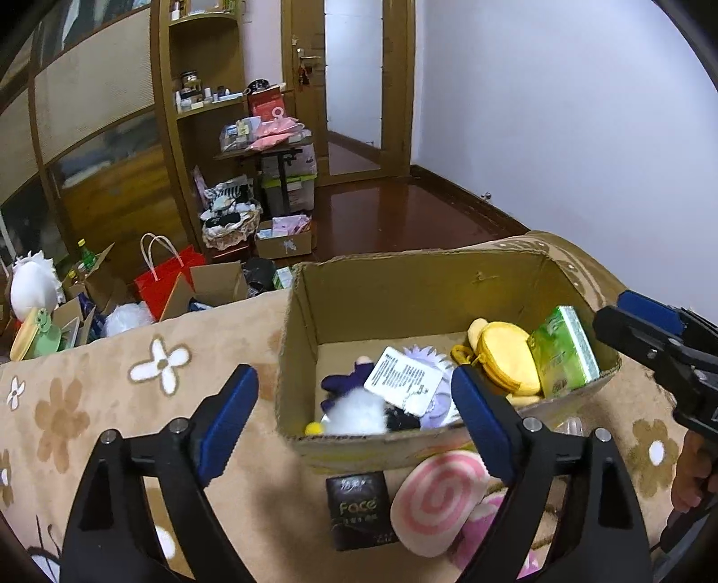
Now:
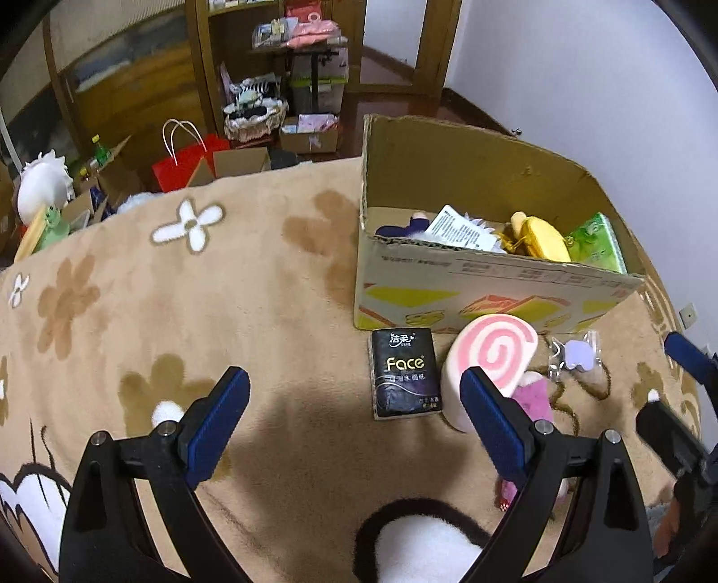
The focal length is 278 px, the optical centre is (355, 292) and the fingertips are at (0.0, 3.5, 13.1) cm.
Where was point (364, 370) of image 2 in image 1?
[323, 509]
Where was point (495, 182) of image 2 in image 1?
[445, 298]
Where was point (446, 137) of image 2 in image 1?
[382, 270]
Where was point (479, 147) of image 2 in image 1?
[420, 270]
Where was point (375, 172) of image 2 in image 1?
[316, 316]
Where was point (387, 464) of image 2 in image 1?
out of view
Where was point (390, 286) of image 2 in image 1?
[331, 453]
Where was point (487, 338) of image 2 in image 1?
[431, 485]
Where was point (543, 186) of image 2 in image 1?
[500, 285]
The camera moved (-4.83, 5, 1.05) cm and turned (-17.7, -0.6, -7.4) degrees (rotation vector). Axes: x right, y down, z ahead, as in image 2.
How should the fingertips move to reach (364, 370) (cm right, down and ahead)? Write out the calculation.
Match in image 1: (323, 509)
Lens distortion: too large to triangulate
Depth by eye ≈ 20.2 cm
Right of the camera = (x - centre x) × depth / focal length = (364 - 355) × 20.2 / 278 = 0.7 cm
Down from the camera = (y - centre y) × depth / focal length = (370 - 292) × 20.2 / 278 = 5.7 cm
Offset = (right, down, depth) - fingertips = (0.7, 5.7, 20.2) - (0.0, 3.5, 13.1) = (0.7, 2.2, 7.1) cm
Is that point where the fingertips would close? no
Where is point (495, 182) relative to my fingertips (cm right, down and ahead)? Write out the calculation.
Match in image 1: (445, 298)
Lens distortion: too large to triangulate
Depth by eye ≈ 24.0 cm
Right of the camera ≈ 14.2 cm
Down from the camera ≈ -11.2 cm
Offset = (right, down, depth) - fingertips = (14.2, -11.2, 24.0) - (0.0, 3.5, 13.1) = (14.2, -14.7, 10.9) cm
Is that point where the fingertips would close? no
